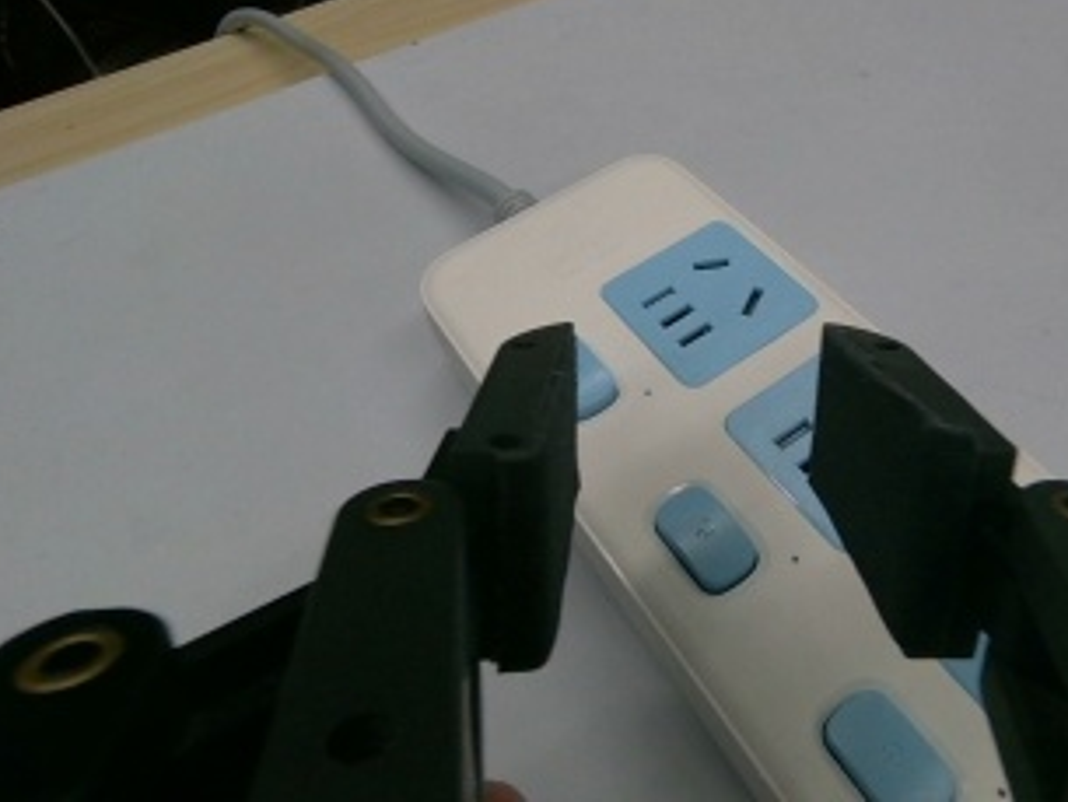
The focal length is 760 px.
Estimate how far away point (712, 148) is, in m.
0.227
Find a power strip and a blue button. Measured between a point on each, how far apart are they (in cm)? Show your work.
Power strip: pixel (632, 257), depth: about 16.5 cm
Blue button: pixel (702, 534), depth: about 12.7 cm
Offset across the image: about 5.4 cm
Depth offset = 16.5 - 12.7 = 3.8 cm
Distance = sqrt(offset across the image^2 + depth offset^2) = sqrt(5.4^2 + 3.8^2) = 6.6 cm
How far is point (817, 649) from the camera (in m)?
0.115
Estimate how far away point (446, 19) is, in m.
0.294
